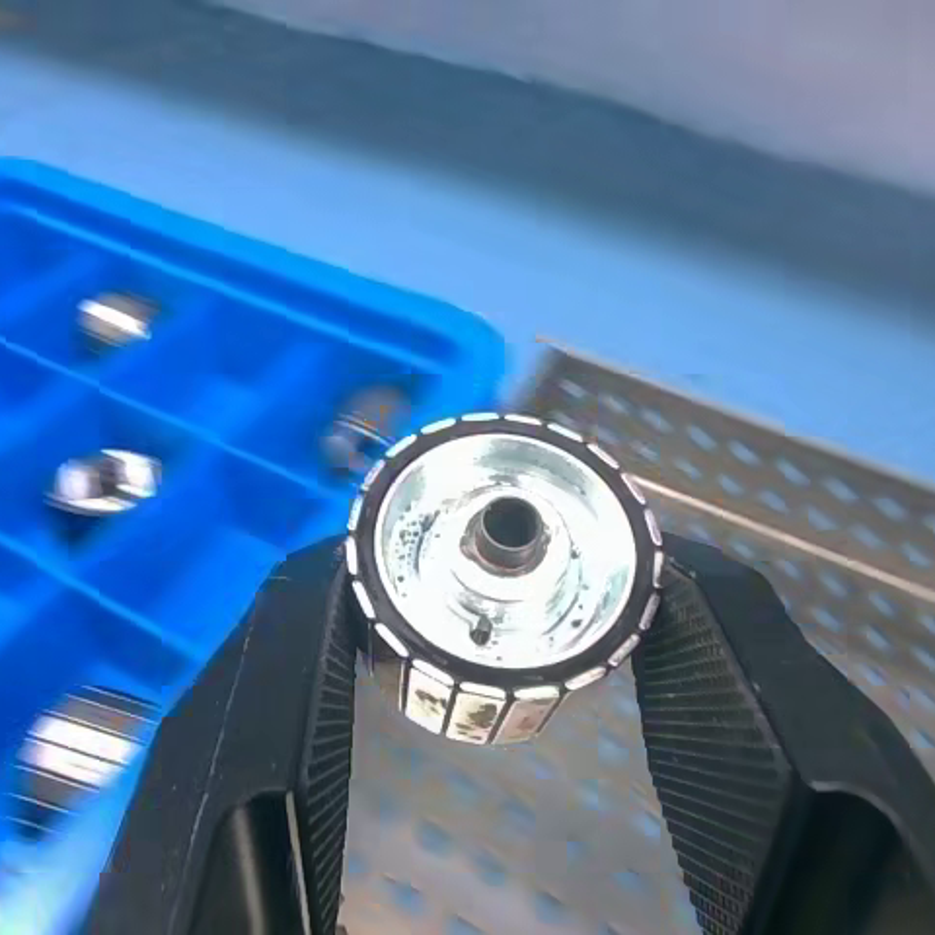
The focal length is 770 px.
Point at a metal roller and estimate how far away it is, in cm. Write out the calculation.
Position in the image: (505, 577)
Edges: (450, 420), (562, 698)
Span in pixels = sqrt((562 - 450)**2 + (698 - 420)**2) = 300 px
Physical span ~ 3.6 cm
Distance from the camera = focal length * physical span / span in pixels = 770 * 3.6 / 300 = 9.2 cm
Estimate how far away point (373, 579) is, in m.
0.085
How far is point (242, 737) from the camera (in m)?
0.063
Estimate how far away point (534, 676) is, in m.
0.080
